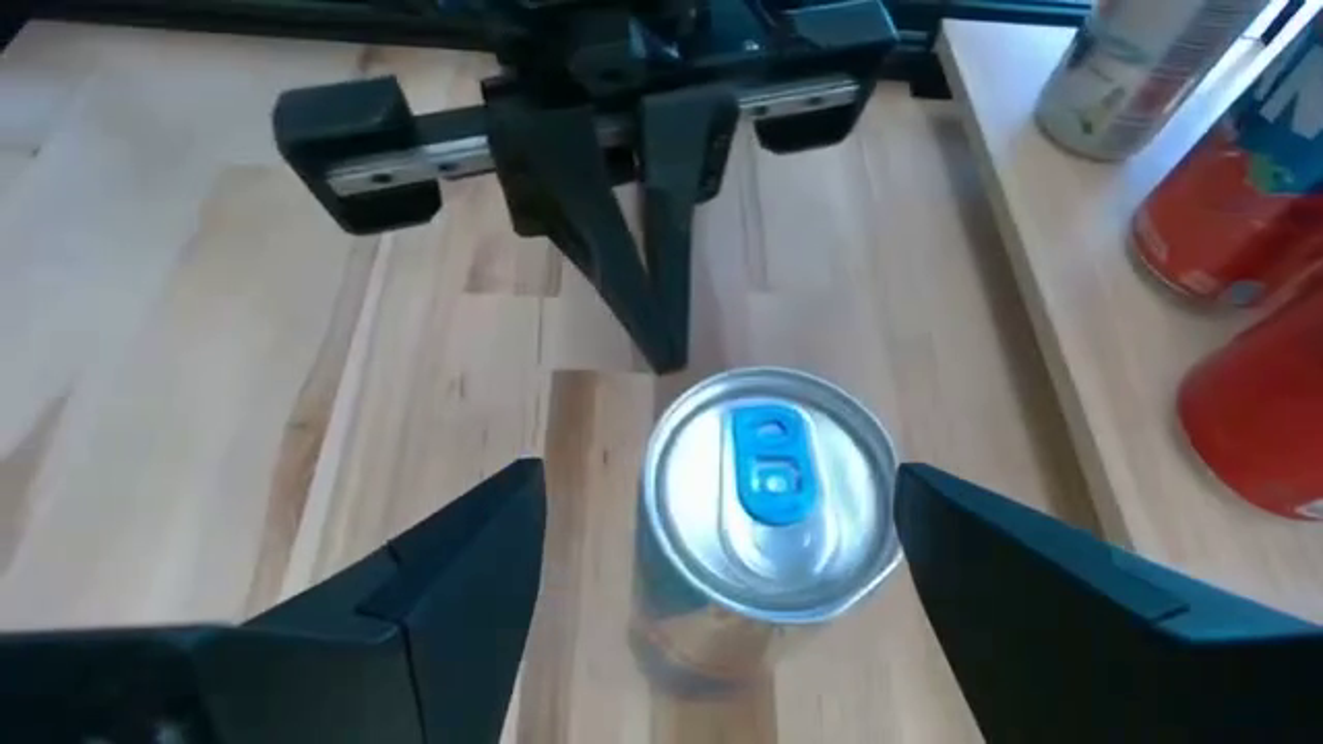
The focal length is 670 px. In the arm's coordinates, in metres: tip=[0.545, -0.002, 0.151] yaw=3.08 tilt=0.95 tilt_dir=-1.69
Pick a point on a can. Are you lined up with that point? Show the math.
Can: at (765, 536)
Going straight down, the gripper lands at: (711, 560)
Offset right in the picture ≈ 0.011 m
Offset up in the picture ≈ 0.006 m
Picture right, in the arm's axes = (cos(yaw), sin(yaw)) = (cos(3.08), sin(3.08)) = (-0.998, 0.062)
Picture up, in the arm's axes = (-sin(yaw), cos(yaw)) = (-0.062, -0.998)
Move = offset right × picture right + offset up × picture up = 0.011 × (-0.998, 0.062) + 0.006 × (-0.062, -0.998) = (-0.011, -0.005) m
New position = tip + move = (0.545, -0.002) + (-0.011, -0.005) = (0.534, -0.007) m
Length of the move = √((-0.011)² + (-0.005)²) = 0.012 m
Lined up (within 0.02 m)? 0.012 < 0.02, so yes
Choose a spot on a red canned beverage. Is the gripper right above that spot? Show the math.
Red canned beverage: at (1228, 220)
Going straight down, the gripper lands at: (711, 560)
Offset right in the picture ≈ 0.202 m
Offset up in the picture ≈ 0.143 m
Picture right, in the arm's axes = (cos(yaw), sin(yaw)) = (cos(3.08), sin(3.08)) = (-0.998, 0.062)
Picture up, in the arm's axes = (-sin(yaw), cos(yaw)) = (-0.062, -0.998)
Move = offset right × picture right + offset up × picture up = 0.202 × (-0.998, 0.062) + 0.143 × (-0.062, -0.998) = (-0.210, -0.130) m
New position = tip + move = (0.545, -0.002) + (-0.210, -0.130) = (0.335, -0.132) m
Length of the move = √((-0.210)² + (-0.130)²) = 0.247 m
Lined up (within 0.02 m)? 0.247 ≥ 0.02, so no
